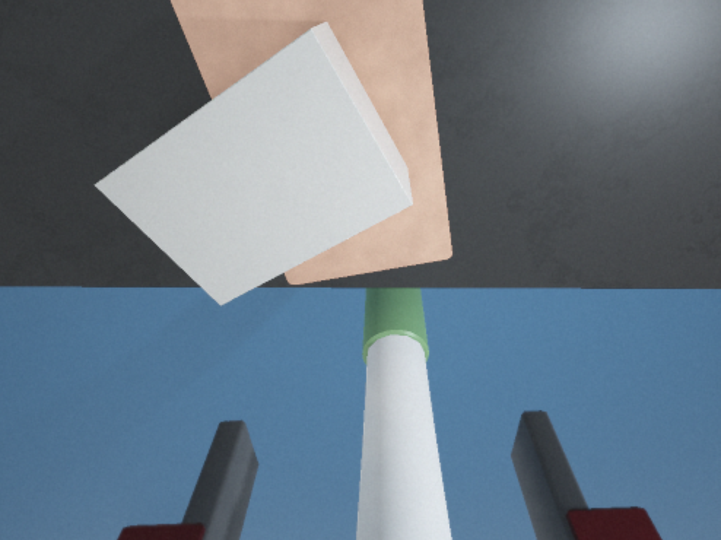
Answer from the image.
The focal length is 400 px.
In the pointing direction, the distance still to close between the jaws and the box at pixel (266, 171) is 24.1 cm.
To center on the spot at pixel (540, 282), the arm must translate right.
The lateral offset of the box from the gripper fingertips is 8.8 cm to the left.
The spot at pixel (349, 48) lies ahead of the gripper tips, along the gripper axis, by 33.0 cm.
